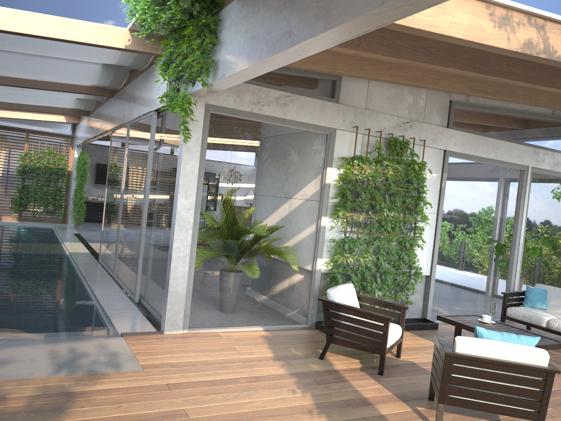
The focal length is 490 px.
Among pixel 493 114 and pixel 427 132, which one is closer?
pixel 427 132

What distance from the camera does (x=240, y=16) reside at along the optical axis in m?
4.29

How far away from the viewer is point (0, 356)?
4.40 meters

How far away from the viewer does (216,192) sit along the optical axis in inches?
228

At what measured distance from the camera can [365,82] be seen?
21.9 feet

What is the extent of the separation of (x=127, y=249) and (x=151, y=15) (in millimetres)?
3819

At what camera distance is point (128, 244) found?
7761mm

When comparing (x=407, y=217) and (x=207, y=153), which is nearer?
(x=207, y=153)

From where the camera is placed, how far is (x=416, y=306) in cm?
749

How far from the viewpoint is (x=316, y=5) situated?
3.16 m

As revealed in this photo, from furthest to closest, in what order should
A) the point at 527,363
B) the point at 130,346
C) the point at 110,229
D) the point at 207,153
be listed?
the point at 110,229, the point at 207,153, the point at 130,346, the point at 527,363

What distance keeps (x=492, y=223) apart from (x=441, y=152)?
1.65 meters

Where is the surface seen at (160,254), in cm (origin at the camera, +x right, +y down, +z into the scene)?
(-153, 57, 632)

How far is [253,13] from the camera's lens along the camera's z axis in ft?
13.3

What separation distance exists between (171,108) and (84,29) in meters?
1.84

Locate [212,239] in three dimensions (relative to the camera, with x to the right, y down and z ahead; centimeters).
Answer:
(-81, 34, 582)

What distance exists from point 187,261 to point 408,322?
137 inches

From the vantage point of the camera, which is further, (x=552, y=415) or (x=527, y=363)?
(x=552, y=415)

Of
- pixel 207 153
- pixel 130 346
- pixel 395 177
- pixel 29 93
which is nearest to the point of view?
pixel 130 346

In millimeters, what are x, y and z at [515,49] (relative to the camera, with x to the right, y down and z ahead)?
(2223, -1528, 4676)

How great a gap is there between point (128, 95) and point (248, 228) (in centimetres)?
421

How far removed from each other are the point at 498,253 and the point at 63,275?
748cm

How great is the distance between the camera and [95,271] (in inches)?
358
